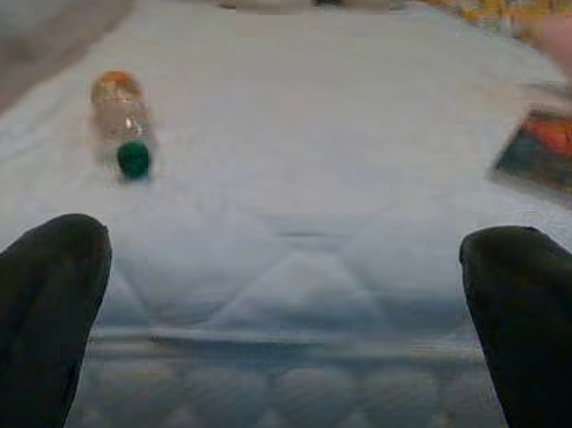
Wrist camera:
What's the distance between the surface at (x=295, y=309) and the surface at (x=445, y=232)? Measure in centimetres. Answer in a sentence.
The Euclidean distance from the surface at (x=295, y=309) to the surface at (x=445, y=232) measures 14.0 centimetres.

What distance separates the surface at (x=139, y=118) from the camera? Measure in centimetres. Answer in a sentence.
Seen from the camera, the surface at (x=139, y=118) lies at a depth of 53.2 centimetres.

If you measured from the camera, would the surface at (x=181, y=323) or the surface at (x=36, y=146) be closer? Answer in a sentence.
Of the surface at (x=181, y=323) and the surface at (x=36, y=146), the shallower in depth is the surface at (x=181, y=323).

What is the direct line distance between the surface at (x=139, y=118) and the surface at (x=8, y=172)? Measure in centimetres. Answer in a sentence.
The surface at (x=139, y=118) and the surface at (x=8, y=172) sit about 13.0 centimetres from each other.

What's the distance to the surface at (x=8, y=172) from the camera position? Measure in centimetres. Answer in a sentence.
The distance from the camera to the surface at (x=8, y=172) is 47.4 centimetres.

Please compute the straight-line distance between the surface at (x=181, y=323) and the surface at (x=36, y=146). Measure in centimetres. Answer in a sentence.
In the real scene, the surface at (x=181, y=323) and the surface at (x=36, y=146) are separated by 24.4 centimetres, point to point.

